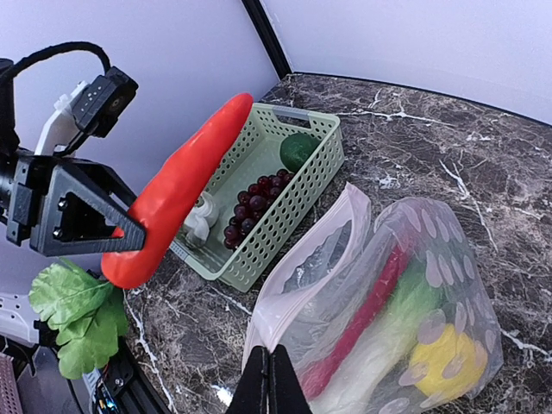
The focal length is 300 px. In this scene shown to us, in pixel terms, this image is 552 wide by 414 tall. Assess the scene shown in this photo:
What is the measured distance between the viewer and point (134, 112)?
0.545 meters

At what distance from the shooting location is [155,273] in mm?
495

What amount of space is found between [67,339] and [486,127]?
0.618 meters

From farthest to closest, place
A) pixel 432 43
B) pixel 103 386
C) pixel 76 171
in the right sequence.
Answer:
1. pixel 432 43
2. pixel 103 386
3. pixel 76 171

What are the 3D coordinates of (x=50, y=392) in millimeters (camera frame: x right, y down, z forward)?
(-453, 385, 413)

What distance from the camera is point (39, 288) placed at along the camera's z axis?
7.52 inches

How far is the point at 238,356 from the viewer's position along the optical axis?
0.351 meters

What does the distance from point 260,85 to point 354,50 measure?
10.92 inches

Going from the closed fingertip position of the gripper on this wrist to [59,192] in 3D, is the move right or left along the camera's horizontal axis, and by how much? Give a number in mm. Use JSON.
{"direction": "left", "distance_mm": 139}

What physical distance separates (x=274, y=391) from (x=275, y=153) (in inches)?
19.93

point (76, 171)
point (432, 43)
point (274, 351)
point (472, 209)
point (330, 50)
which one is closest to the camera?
point (274, 351)

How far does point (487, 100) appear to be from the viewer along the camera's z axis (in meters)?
0.426

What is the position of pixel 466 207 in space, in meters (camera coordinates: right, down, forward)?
(0.270, 0.000, 0.341)

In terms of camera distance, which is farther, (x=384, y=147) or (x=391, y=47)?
(x=391, y=47)

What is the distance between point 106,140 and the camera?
0.524 metres

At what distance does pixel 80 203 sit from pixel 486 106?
0.613m

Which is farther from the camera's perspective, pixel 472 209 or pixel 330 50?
pixel 330 50

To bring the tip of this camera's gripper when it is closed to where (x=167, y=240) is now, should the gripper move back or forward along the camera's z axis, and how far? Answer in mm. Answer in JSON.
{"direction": "forward", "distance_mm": 106}

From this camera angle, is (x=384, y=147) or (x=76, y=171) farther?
(x=384, y=147)

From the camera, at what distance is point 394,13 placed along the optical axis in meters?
0.432

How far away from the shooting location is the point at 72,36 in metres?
0.399

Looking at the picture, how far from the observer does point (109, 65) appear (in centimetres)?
18.1

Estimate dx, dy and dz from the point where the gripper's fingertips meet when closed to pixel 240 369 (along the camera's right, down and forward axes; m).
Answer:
(-0.036, 0.155, 0.245)

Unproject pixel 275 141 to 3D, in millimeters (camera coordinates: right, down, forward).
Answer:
(14, -131, 571)

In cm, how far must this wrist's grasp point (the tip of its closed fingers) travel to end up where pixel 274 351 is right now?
1.1

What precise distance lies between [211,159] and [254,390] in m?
0.160

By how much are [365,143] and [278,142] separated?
0.559 ft
